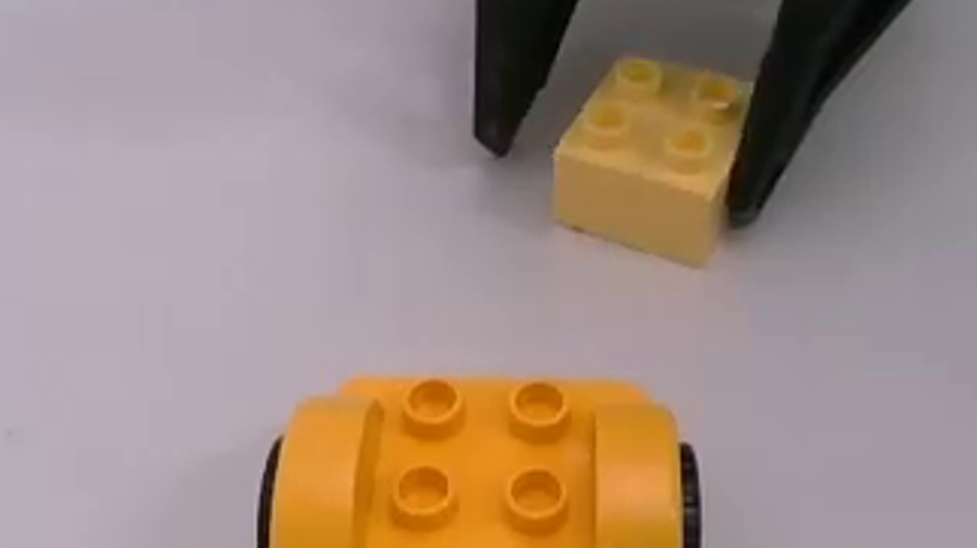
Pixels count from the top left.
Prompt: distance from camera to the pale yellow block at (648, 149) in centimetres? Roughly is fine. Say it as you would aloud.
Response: twenty-two centimetres

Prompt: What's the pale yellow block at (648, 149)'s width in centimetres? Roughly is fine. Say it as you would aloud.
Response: three centimetres

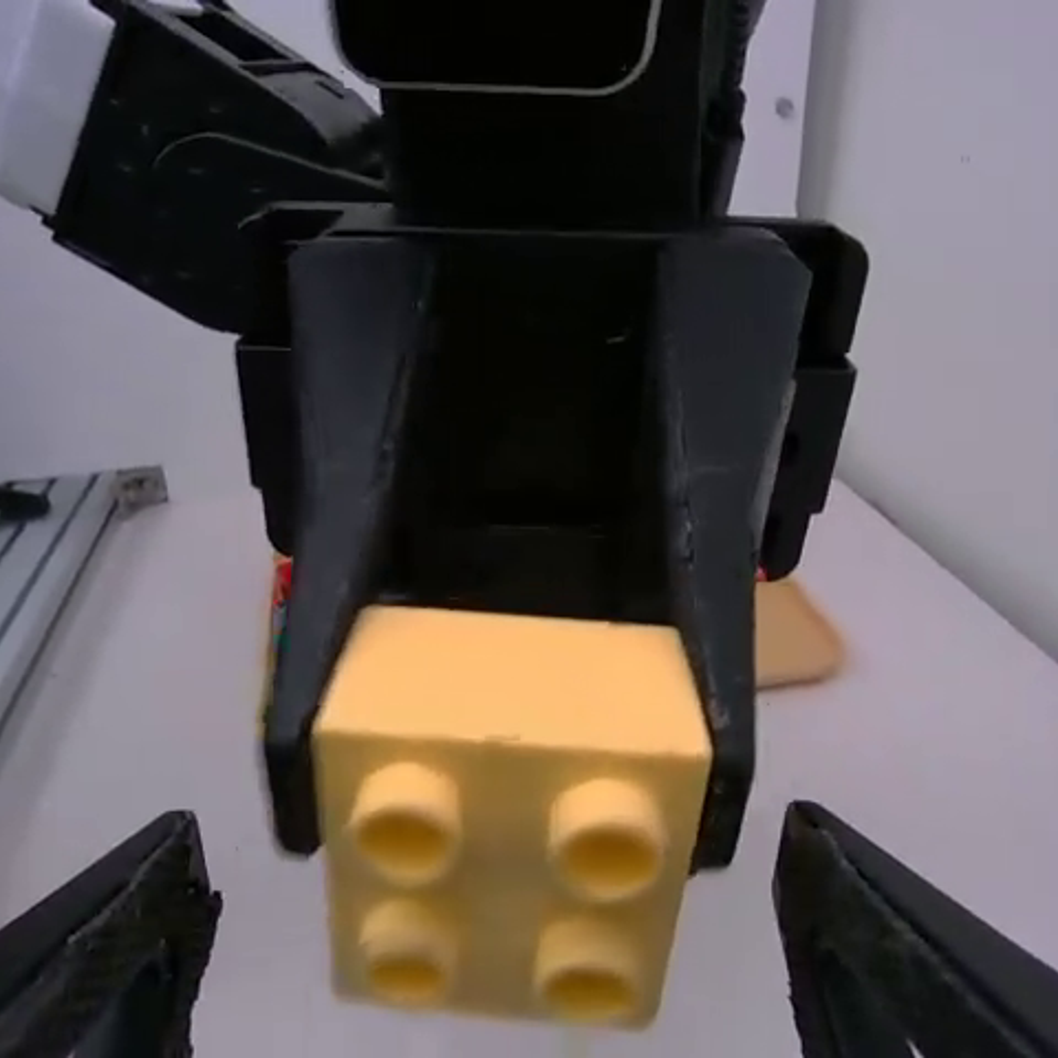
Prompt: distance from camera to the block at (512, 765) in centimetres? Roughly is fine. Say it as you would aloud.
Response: seven centimetres

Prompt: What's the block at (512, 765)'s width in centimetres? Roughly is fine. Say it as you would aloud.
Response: three centimetres

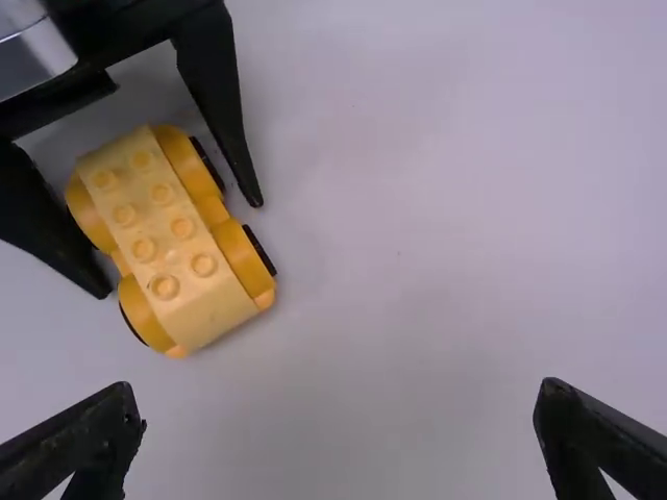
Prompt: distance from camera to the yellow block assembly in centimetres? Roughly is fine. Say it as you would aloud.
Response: fifteen centimetres

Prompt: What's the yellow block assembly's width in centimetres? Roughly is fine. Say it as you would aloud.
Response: five centimetres

